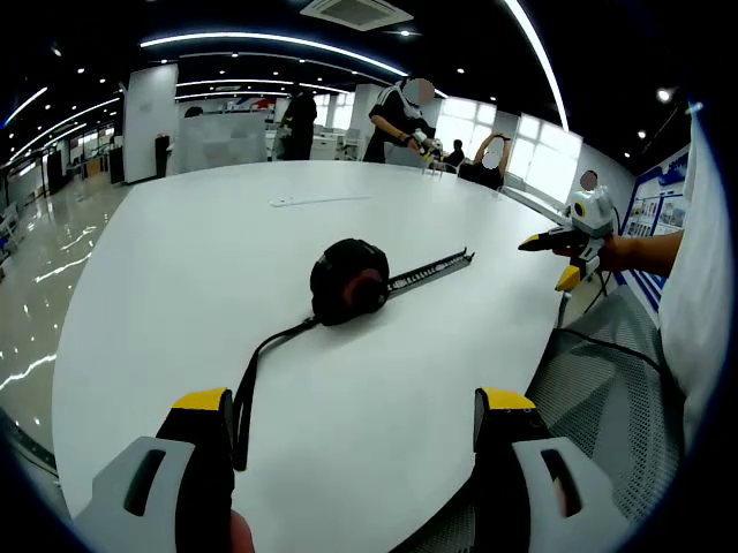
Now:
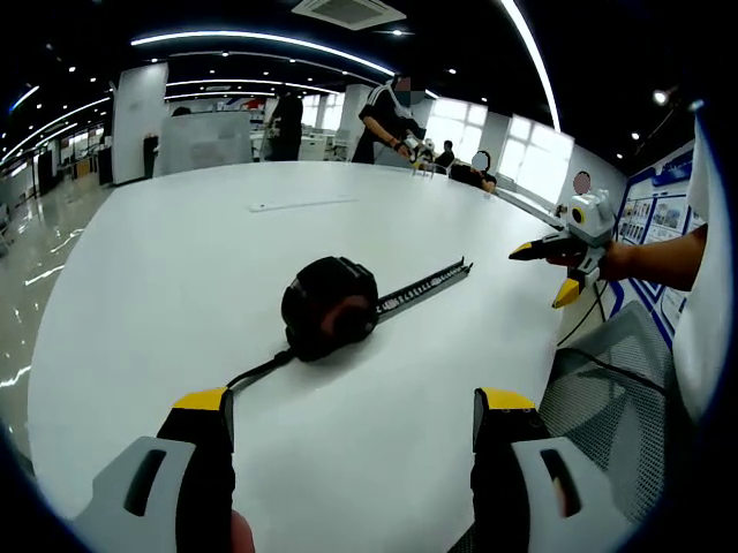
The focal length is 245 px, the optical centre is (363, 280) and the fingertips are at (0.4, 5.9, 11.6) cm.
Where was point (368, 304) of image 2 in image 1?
[381, 279]
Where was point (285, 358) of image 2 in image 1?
[311, 323]
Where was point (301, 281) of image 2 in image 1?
[327, 257]
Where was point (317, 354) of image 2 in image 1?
[338, 320]
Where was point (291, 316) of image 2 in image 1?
[317, 286]
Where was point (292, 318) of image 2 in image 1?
[318, 288]
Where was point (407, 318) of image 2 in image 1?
[414, 297]
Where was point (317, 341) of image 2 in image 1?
[338, 308]
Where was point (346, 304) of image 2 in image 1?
[364, 277]
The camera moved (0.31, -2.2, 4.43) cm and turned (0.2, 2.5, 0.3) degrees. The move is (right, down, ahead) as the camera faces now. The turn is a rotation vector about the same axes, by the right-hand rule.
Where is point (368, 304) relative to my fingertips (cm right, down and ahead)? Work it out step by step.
Match in image 1: (381, 279)
Lens distortion: small
Corrected for the turn = (381, 279) rotated by (-0.2, -2.5, -0.3) degrees = (370, 280)
Disparity in y = 280 - 304 = -24 px
Pixels from centre = 280 - 280 = 0 px
Depth = (focal length * move down - pixels from centre * move ahead) / disparity = (245 * (-2.2) - 0 * 4.43) / (-24) = (-539 - 0) / (-24) = -539 / (-24) = 22.5 cm
Right of the camera = (x - centre x) * depth / focal length = (368 - 363) * 22.5 / 245 = 0.5 cm
Down from the camera = (y - centre y) * depth / focal length = (304 - 280) * 22.5 / 245 = 2.2 cm
Offset = (right, down, depth) - fingertips = (0.5, 2.2, 22.5) - (0.4, 5.9, 11.6) = (0.1, -3.7, 10.9) cm
Between the fingers? no
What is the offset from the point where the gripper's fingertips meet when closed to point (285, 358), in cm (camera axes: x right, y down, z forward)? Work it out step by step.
Match in image 1: (311, 323)
Lens distortion: too large to triangulate
Depth by eye ≈ 20.4 cm
Right of the camera ≈ -7.0 cm
Down from the camera ≈ 7.0 cm
Offset = (right, down, depth) - fingertips = (-7.0, 7.0, 20.4) - (0.4, 5.9, 11.6) = (-7.4, 1.1, 8.8) cm
Between the fingers? no
